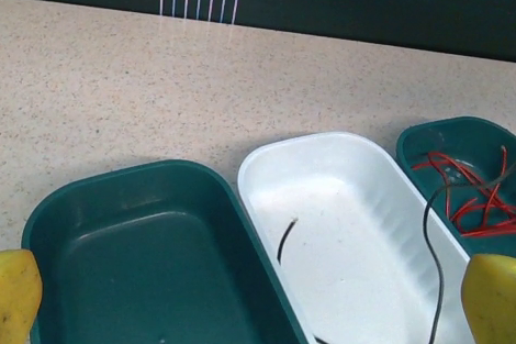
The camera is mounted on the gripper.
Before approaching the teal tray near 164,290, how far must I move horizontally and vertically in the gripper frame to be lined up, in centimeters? left 7 centimetres, down 22 centimetres
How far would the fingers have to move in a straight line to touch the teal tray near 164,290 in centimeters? 29 centimetres
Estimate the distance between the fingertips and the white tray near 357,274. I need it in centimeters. 34 centimetres
